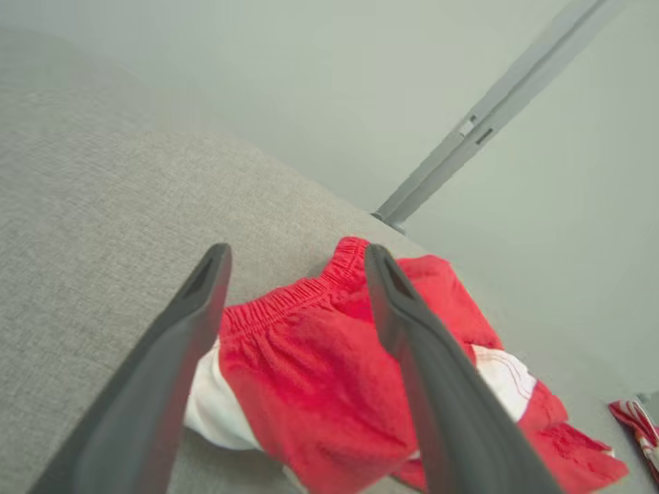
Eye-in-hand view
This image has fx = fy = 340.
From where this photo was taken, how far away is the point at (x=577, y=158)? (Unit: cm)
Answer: 61.4 cm.
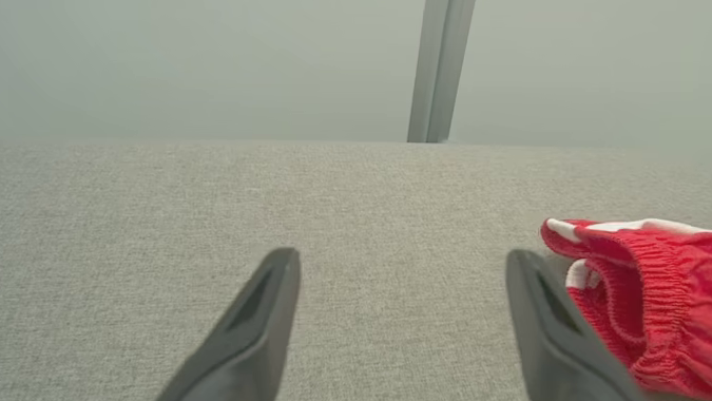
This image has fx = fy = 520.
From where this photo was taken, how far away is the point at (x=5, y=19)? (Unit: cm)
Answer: 59.1 cm.
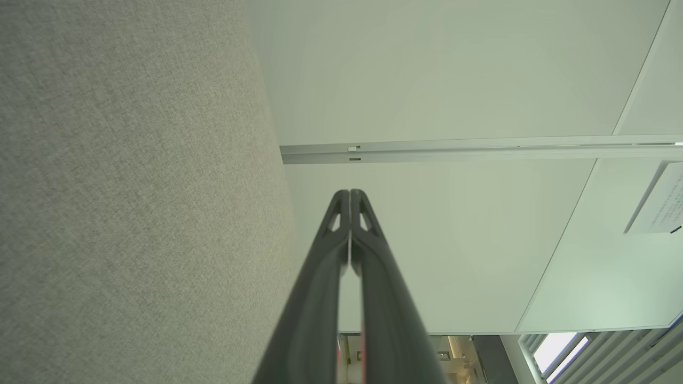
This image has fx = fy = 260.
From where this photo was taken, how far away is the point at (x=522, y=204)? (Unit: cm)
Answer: 78.8 cm.
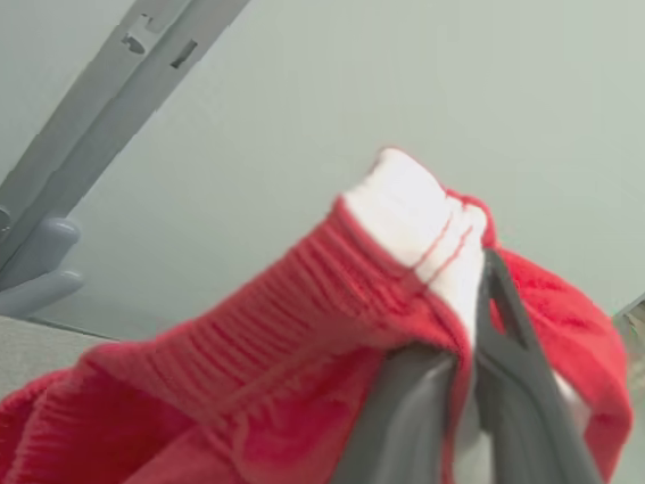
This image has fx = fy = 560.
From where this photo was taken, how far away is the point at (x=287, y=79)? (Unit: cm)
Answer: 54.9 cm.
